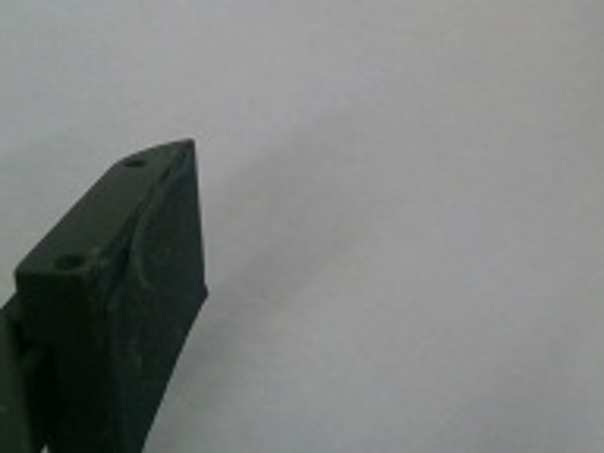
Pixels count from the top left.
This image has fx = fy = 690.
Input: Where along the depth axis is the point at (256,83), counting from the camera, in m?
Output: 0.171 m.
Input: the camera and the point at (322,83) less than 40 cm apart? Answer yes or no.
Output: Yes.
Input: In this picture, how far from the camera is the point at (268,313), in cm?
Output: 14.9 cm.
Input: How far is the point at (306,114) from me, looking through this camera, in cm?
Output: 17.3 cm.
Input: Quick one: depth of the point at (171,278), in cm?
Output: 9.3 cm.
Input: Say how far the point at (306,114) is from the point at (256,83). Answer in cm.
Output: 1.5 cm.
